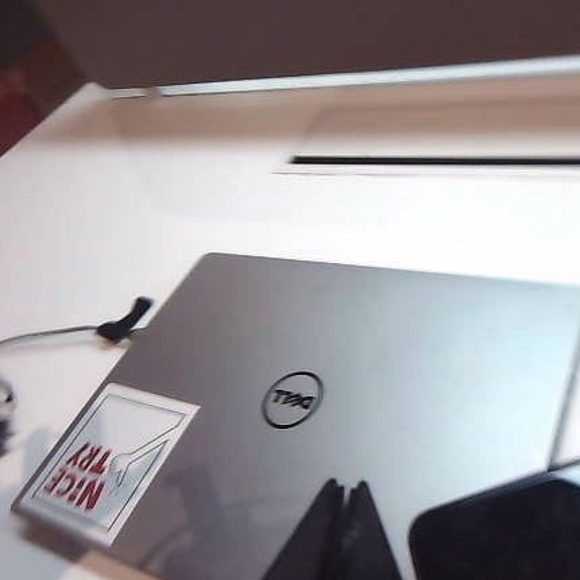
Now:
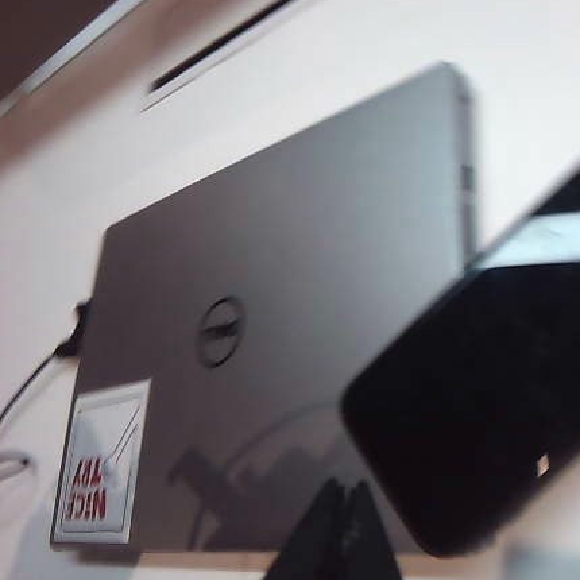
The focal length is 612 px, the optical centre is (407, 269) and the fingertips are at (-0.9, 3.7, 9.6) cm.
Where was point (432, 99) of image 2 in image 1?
[564, 310]
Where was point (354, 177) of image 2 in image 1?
[471, 334]
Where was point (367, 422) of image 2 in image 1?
[426, 553]
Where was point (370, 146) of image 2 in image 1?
[495, 317]
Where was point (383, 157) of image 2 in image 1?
[505, 332]
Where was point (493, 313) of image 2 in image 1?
[571, 514]
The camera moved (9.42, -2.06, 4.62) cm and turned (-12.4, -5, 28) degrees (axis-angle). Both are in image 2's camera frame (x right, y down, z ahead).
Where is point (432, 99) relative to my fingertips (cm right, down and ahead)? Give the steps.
Same point in image 1: (564, 310)
Lens distortion: small
Without the rotation = (564, 310) rotated by (12.4, 5, -28) degrees = (593, 85)
Disparity in x = 593 - 432 = 161 px
Pixels from centre = 593 - 407 = 186 px
Depth = (focal length * move right - pixels from centre * move ahead) / disparity = (612 * 9.42 - 186 * 4.62) / 161 = (5765.04 - 859.32) / 161 = 4905.72 / 161 = 30.5 cm
Right of the camera = (x - centre x) * depth / focal length = (432 - 407) * 30.5 / 612 = 1.2 cm
Down from the camera = (y - centre y) * depth / focal length = (99 - 269) * 30.5 / 612 = -8.5 cm
Offset = (right, down, depth) - fingertips = (1.2, -8.5, 30.5) - (-0.9, 3.7, 9.6) = (2.1, -12.2, 20.9) cm
Would closing now pinch that exact spot? no
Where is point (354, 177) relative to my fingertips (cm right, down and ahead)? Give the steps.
Same point in image 1: (471, 334)
Lens distortion: small
Without the rotation = (471, 334) rotated by (12.4, 5, -28) degrees = (516, 155)
Disparity in x = 516 - 354 = 162 px
Pixels from centre = 516 - 407 = 109 px
Depth = (focal length * move right - pixels from centre * move ahead) / disparity = (612 * 9.42 - 109 * 4.62) / 162 = (5765.04 - 503.58) / 162 = 5261.46 / 162 = 32.5 cm
Right of the camera = (x - centre x) * depth / focal length = (354 - 407) * 32.5 / 612 = -2.8 cm
Down from the camera = (y - centre y) * depth / focal length = (177 - 269) * 32.5 / 612 = -4.9 cm
Offset = (right, down, depth) - fingertips = (-2.8, -4.9, 32.5) - (-0.9, 3.7, 9.6) = (-1.9, -8.6, 22.9) cm
Would closing now pinch that exact spot? no
